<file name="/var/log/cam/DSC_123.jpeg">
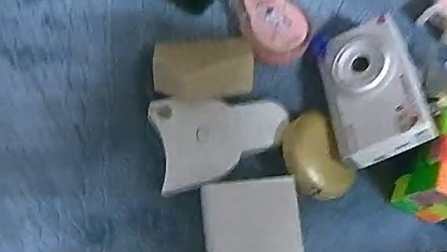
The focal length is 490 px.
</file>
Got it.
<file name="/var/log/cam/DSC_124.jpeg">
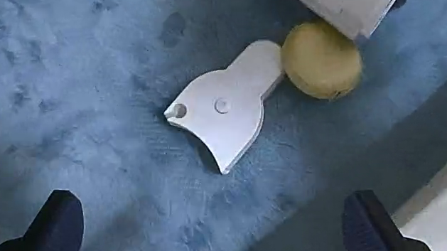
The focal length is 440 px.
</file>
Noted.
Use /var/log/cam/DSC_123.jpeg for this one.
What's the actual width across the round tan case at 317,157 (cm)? Somewhere near 3.1 cm.
